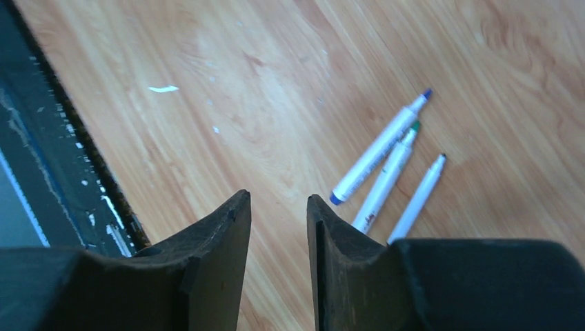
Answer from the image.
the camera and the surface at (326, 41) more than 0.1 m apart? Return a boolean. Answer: True
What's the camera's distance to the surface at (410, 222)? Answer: Looks like 22.6 cm.
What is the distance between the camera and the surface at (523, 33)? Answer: Roughly 19.8 cm from the viewpoint.
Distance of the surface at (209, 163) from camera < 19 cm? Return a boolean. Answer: False
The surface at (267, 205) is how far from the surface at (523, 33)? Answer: Around 23.0 cm.
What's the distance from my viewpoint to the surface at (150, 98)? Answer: Around 29.8 cm.
